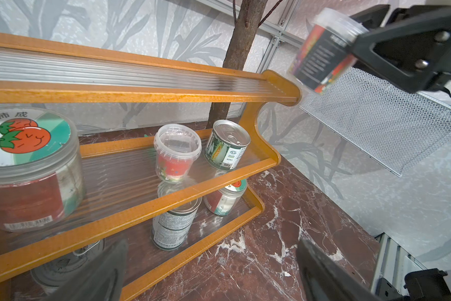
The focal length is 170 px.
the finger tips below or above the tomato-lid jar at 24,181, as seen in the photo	below
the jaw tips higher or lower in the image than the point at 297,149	lower
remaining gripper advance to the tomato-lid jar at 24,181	5 centimetres
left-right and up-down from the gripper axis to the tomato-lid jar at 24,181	15 centimetres left and 0 centimetres up
